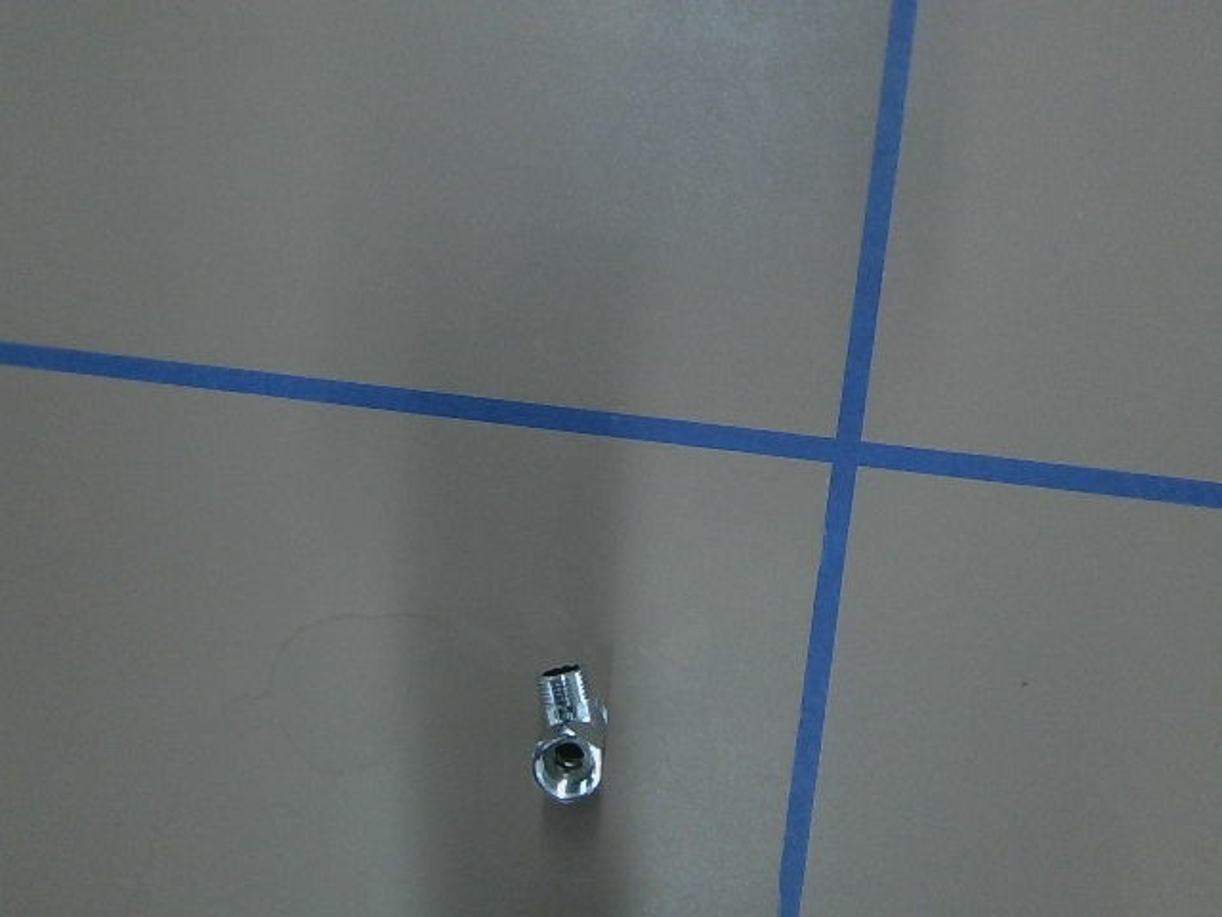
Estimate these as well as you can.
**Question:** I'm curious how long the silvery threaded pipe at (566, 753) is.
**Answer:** roughly 4.8 centimetres

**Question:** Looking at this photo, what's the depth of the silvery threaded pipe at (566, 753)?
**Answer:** roughly 33.1 centimetres

